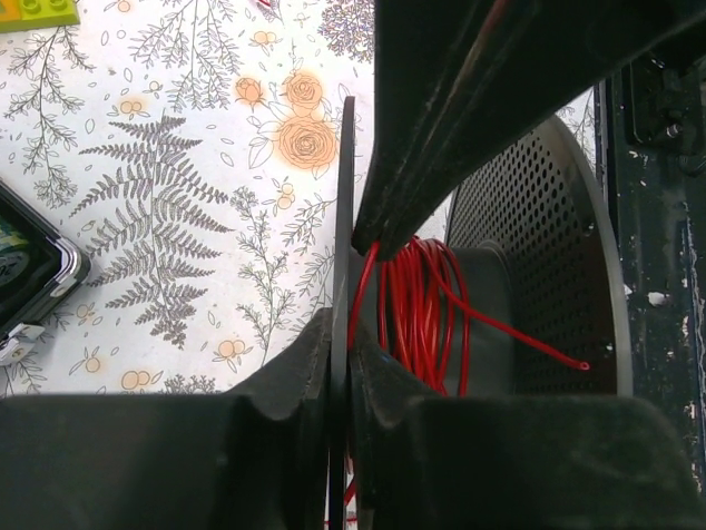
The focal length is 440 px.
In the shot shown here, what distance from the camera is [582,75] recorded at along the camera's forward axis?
0.203ft

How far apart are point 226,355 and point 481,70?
24.8 centimetres

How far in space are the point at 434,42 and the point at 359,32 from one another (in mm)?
311

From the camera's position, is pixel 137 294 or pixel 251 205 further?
pixel 251 205

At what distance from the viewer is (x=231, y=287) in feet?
0.934

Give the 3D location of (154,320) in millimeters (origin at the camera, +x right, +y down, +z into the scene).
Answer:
(-126, 35, 272)

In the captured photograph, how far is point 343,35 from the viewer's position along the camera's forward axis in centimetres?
33.6

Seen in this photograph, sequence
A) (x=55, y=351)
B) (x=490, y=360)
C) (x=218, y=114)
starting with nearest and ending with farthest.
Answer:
(x=490, y=360) → (x=55, y=351) → (x=218, y=114)

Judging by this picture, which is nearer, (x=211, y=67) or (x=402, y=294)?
(x=402, y=294)

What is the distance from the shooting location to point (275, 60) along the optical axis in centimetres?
32.1

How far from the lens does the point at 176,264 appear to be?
0.281 m

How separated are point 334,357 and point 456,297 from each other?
0.069 meters

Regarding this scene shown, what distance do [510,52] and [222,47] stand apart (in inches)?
12.07

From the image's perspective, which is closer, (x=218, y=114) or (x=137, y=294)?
(x=137, y=294)

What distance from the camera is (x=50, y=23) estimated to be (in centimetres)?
29.2

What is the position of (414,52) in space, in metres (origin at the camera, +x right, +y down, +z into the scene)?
(0.010, -0.033, 0.068)

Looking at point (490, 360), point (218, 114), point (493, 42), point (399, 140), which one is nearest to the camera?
point (493, 42)

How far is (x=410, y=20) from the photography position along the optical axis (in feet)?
0.211

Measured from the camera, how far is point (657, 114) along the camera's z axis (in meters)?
0.376

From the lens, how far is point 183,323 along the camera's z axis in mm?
275

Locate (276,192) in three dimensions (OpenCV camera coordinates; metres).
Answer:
(-0.053, -0.050, 0.303)

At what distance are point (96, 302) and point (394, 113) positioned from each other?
25.7 centimetres
